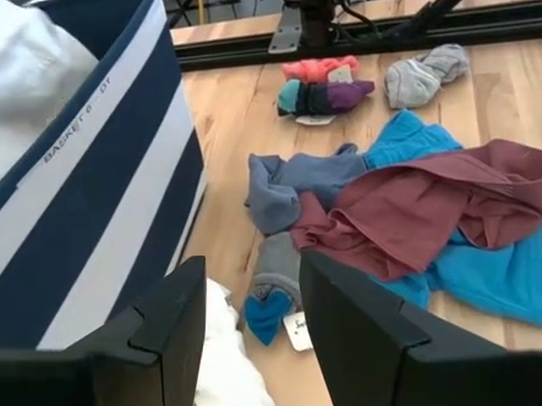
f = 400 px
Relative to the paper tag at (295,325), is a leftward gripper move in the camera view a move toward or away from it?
away from
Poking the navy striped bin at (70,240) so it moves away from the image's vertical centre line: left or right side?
right
